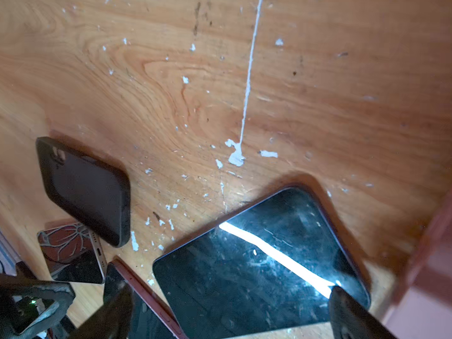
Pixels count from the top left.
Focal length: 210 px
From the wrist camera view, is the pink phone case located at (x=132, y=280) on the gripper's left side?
yes
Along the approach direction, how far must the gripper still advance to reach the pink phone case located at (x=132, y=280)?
About 8.7 centimeters along the axis.
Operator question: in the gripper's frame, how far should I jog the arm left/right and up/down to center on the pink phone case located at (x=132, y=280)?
It's 9.7 centimeters to the left and 9.7 centimeters down.
